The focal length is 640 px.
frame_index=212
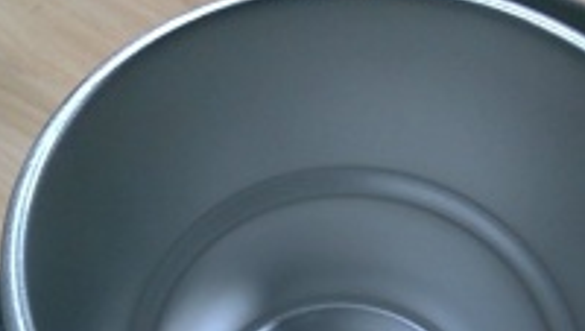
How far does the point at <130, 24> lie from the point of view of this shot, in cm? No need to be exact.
Roughly 34 centimetres
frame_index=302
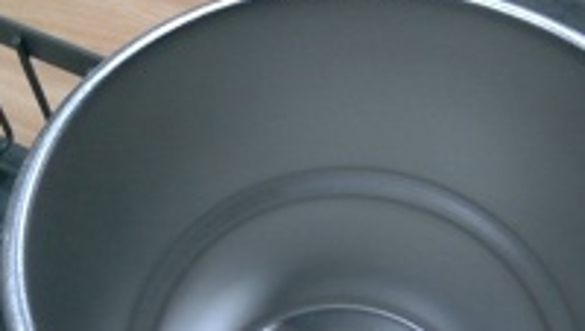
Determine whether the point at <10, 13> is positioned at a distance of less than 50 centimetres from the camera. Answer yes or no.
Yes
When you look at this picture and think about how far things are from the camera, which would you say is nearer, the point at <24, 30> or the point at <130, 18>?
The point at <24, 30>
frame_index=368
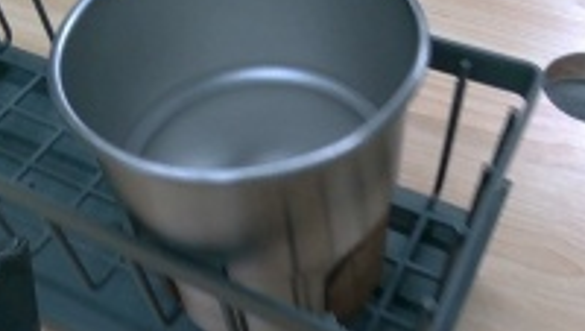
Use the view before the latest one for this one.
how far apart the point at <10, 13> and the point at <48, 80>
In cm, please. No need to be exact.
Roughly 6 centimetres
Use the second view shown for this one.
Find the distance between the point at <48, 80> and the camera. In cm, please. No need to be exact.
Roughly 33 centimetres
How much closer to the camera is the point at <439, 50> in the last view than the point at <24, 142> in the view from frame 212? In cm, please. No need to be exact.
11 centimetres
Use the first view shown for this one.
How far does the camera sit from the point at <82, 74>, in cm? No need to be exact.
Roughly 31 centimetres
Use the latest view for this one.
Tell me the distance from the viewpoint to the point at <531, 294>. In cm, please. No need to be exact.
Roughly 23 centimetres
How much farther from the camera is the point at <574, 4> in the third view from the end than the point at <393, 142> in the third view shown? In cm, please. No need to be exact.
3 centimetres
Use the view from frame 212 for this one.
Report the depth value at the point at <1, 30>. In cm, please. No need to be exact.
Roughly 34 centimetres
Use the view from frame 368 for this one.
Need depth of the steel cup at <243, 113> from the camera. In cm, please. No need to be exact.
Roughly 18 centimetres
